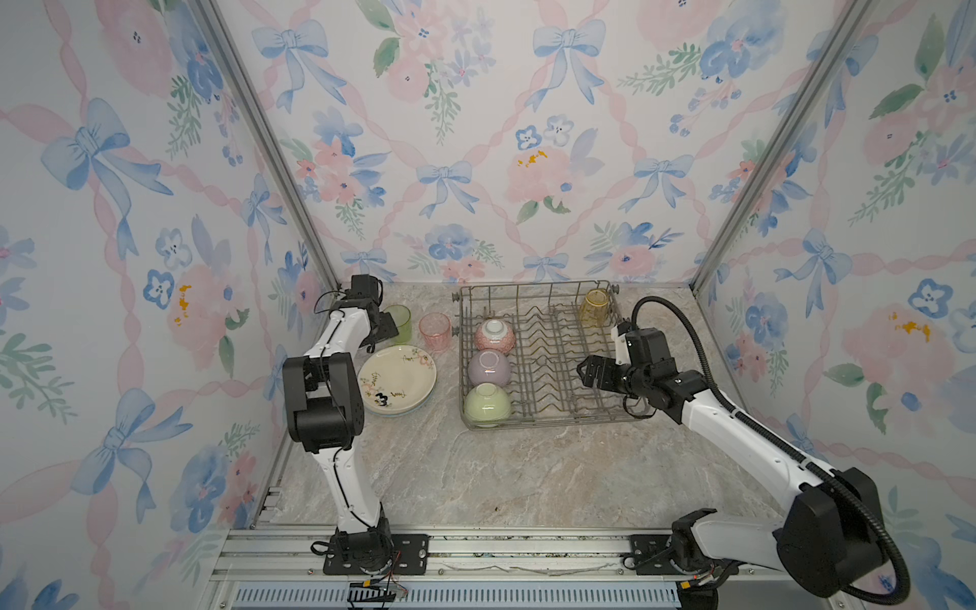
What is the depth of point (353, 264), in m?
1.20
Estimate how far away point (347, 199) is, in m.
1.03
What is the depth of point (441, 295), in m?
1.21
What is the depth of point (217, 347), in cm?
73.2
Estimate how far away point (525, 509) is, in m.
0.81
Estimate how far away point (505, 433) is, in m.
0.92
